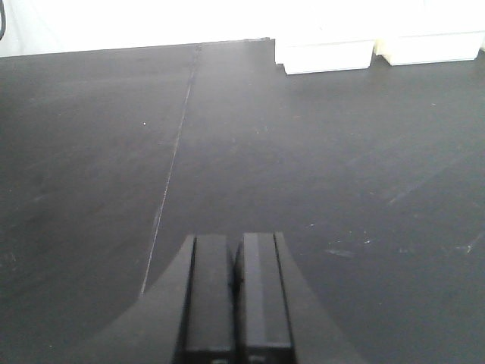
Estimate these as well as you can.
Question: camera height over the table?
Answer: about 231 mm

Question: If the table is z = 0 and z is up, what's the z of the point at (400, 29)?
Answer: about 61 mm

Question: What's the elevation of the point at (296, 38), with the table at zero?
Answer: about 60 mm

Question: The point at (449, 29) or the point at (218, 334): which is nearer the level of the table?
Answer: the point at (449, 29)

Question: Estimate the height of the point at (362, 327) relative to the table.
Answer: about 0 mm

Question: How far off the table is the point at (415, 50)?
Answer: about 24 mm

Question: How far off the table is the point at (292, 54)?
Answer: about 34 mm

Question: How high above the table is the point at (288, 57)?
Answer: about 28 mm

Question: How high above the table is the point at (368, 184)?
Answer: about 0 mm

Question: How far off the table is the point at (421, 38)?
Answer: about 43 mm

